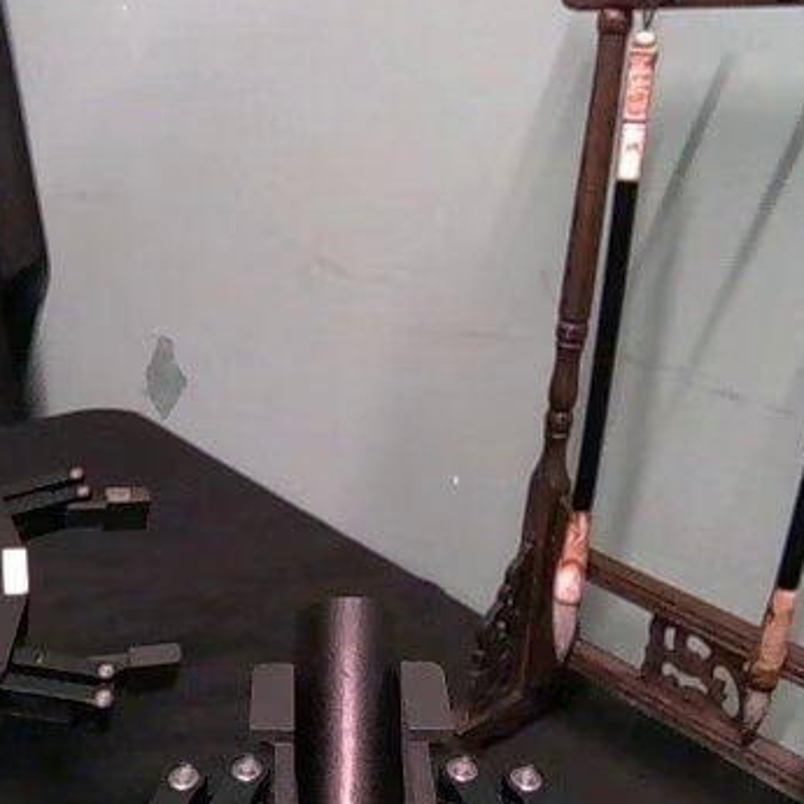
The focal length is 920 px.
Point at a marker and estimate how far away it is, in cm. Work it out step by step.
Location: (348, 737)
Opposite edges: (294, 741), (404, 741)
Apparent size = 404 - 294 = 110 px
Real size ~ 1.7 cm
Depth = focal length * real size / apparent size = 920 * 1.7 / 110 = 14.2 cm
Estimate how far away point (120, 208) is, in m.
0.797
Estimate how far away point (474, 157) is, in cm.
48.5
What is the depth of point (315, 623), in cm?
15.4
